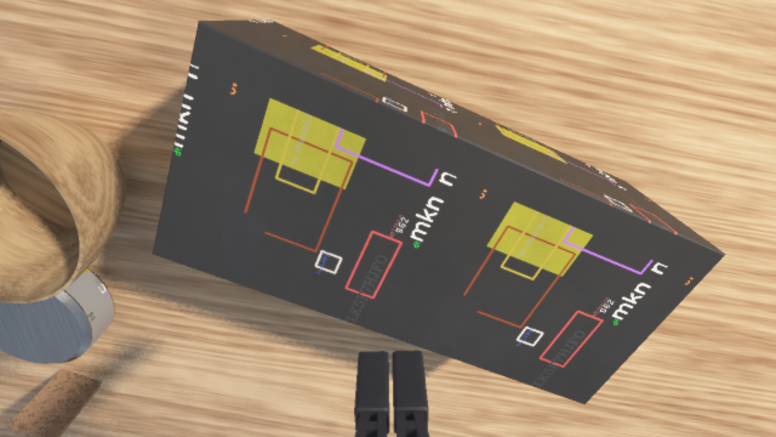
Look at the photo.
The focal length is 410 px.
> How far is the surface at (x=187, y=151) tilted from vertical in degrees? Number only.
90
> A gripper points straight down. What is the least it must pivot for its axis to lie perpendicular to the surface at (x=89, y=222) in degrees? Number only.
87
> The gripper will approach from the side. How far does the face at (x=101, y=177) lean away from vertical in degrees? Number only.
13
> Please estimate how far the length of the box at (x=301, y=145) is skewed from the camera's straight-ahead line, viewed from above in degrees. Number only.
70
